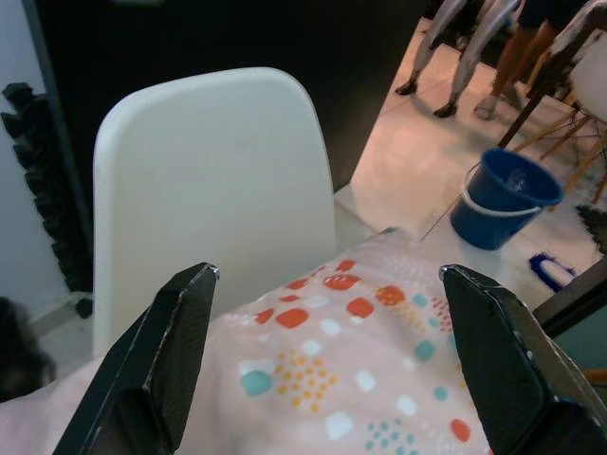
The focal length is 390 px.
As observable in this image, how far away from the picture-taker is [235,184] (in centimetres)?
37.6

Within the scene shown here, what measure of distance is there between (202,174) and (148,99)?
0.080m

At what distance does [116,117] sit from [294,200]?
0.208m

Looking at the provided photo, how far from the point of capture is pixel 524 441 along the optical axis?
0.235ft

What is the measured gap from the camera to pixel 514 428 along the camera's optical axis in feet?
0.239

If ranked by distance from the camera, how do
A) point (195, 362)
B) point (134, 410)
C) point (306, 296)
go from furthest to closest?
point (306, 296)
point (195, 362)
point (134, 410)

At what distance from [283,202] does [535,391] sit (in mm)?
368

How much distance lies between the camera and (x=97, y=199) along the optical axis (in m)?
0.277

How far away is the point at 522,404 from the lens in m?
0.071

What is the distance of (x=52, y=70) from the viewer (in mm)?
429

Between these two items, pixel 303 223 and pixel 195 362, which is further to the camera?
pixel 303 223

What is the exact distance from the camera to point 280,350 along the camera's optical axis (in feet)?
1.111

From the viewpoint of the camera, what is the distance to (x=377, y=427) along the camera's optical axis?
31.9cm

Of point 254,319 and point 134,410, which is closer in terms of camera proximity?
point 134,410

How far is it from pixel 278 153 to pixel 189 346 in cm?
32.8

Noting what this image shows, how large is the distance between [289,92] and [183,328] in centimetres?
33.6

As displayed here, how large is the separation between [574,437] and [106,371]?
83 mm

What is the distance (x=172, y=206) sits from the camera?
330 mm

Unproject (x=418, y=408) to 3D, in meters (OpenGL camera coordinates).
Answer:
(0.100, -0.162, -0.344)

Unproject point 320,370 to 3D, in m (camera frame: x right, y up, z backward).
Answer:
(0.012, -0.125, -0.337)

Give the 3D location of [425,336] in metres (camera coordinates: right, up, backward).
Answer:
(0.123, -0.114, -0.399)

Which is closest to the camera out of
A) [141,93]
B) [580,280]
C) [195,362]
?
[195,362]

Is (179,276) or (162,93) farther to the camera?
(162,93)
